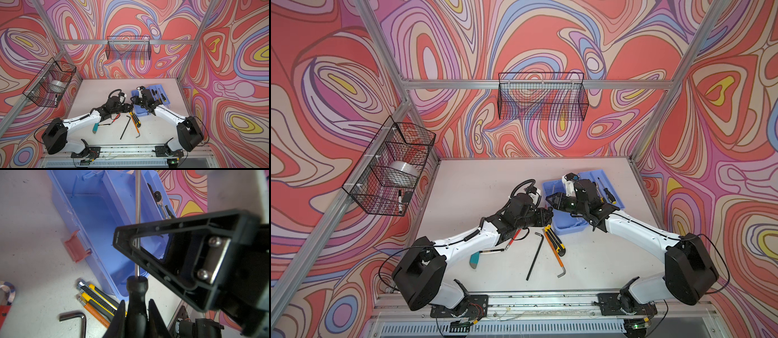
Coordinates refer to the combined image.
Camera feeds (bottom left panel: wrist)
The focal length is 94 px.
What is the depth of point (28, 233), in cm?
16.9
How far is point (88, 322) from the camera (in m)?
0.196
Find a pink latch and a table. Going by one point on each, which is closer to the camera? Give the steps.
Pink latch: pixel (76, 249), depth ≈ 19.5 cm
Table: pixel (28, 242), depth ≈ 16.7 cm
Comparison: 16.7 < 19.5
Closer: table
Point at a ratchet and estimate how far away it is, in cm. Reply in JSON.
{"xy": [159, 201], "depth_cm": 28.1}
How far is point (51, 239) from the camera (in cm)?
18.9
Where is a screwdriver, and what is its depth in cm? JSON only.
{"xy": [137, 206], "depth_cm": 8.1}
